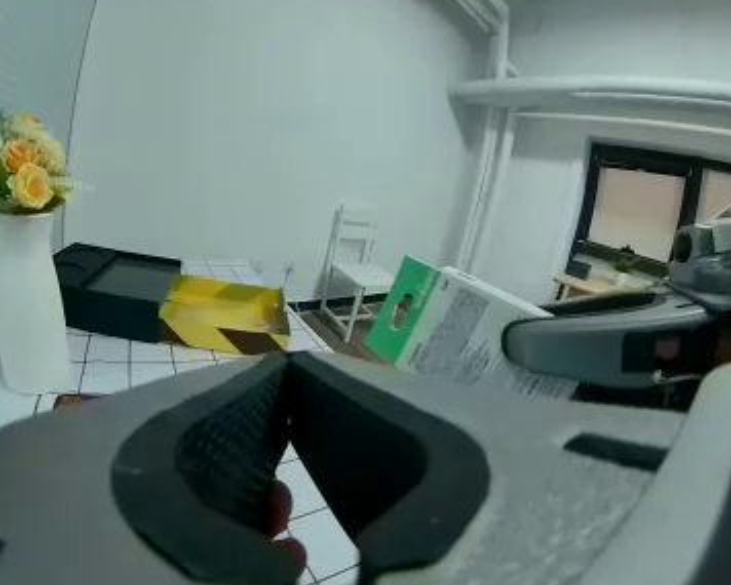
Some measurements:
Is the camera closer to the surface at [315, 243] than to the surface at [405, 177]? Format: JSON
Answer: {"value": true}
Between the surface at [467, 313] and the surface at [438, 208], what's closest to the camera? Format: JSON
Answer: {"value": "surface at [467, 313]"}
What's the camera's distance to the surface at [374, 393]? Report lengths in cm. Format: JSON
Answer: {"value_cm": 8}
How far away from the viewer does the surface at [315, 274] sit? Report lengths in cm. Format: JSON
Answer: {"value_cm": 231}
How far off is the surface at [366, 165] from whoever took this picture? Report lengths in cm. Format: JSON
Answer: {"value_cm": 219}
